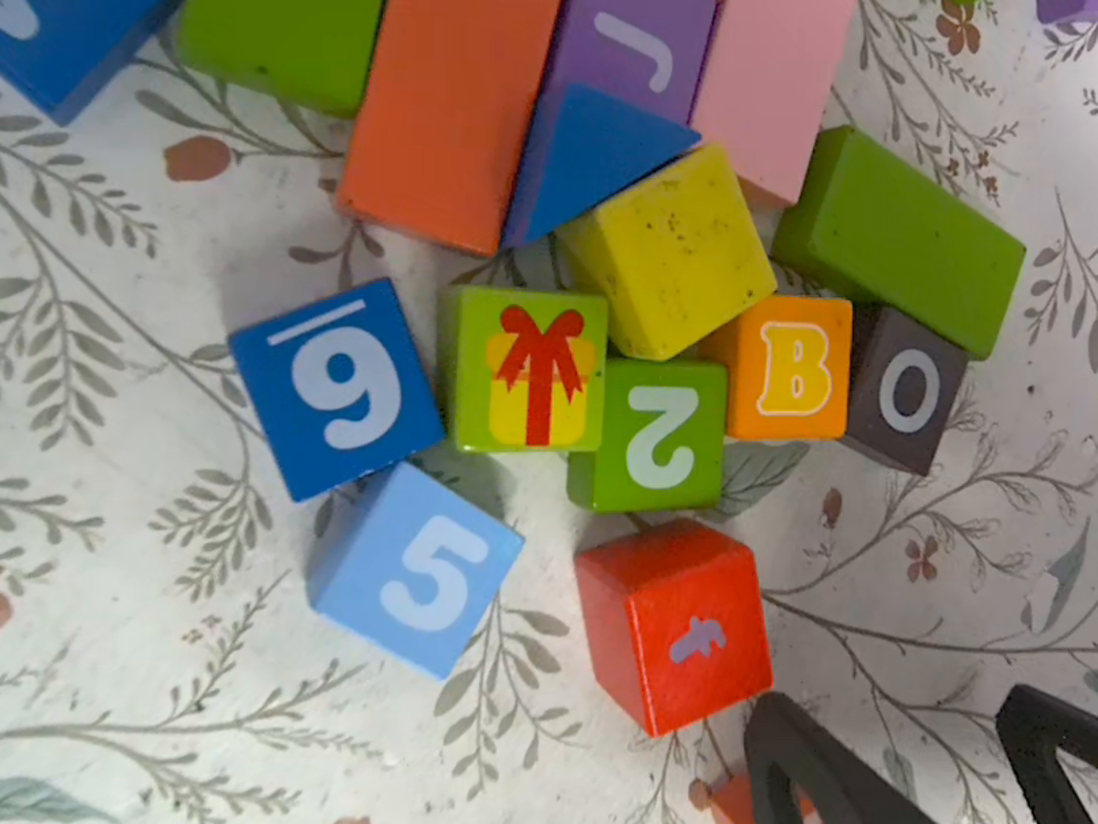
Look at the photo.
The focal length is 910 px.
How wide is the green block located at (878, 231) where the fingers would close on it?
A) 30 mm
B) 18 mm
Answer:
A) 30 mm
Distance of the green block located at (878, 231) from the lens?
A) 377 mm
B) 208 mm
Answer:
B) 208 mm
